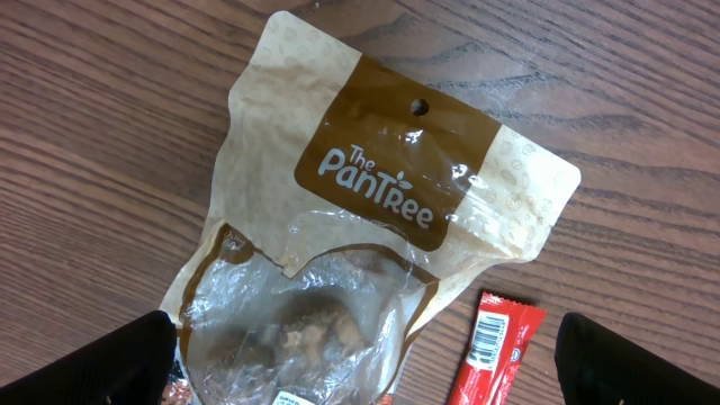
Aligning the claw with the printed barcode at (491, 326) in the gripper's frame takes 6.8 cm right and 6.9 cm down.
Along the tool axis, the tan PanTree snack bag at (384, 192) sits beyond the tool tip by 7.0 cm.
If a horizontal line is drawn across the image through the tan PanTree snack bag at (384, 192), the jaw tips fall below it.
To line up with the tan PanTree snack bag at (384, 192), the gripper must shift right.
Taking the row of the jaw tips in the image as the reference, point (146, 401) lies below it.
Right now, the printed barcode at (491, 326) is 12.0 cm from the gripper tips.
